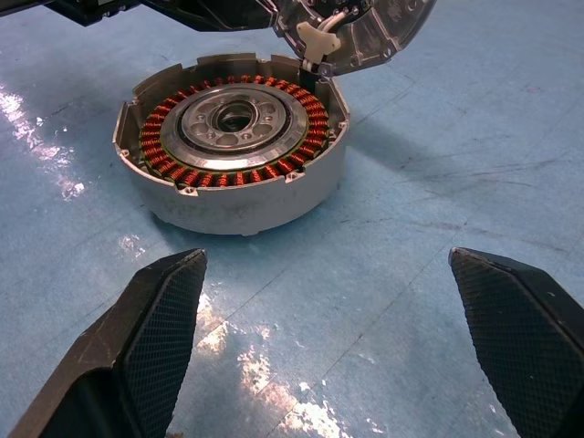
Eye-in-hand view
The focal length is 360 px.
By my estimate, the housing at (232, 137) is 14.1 cm from the camera.
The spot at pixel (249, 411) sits 10.8 cm from the camera.
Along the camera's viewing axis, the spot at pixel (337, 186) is 16.3 cm out.
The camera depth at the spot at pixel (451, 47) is 23.6 cm.
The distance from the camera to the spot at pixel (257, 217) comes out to 13.0 cm.
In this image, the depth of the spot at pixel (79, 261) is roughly 14.1 cm.
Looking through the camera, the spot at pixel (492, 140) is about 17.8 cm away.
